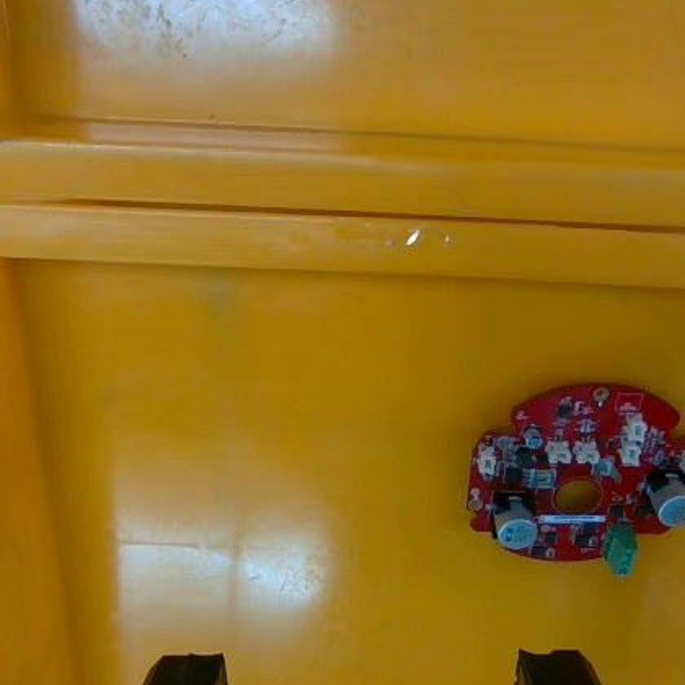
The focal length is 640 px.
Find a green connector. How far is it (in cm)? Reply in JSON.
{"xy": [620, 547], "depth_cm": 26.7}
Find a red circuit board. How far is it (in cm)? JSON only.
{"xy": [602, 424], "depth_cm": 24.7}
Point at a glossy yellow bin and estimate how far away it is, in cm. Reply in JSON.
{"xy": [269, 225], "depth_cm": 17.3}
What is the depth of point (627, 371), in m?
0.253
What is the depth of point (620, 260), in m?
0.176
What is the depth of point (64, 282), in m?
0.241
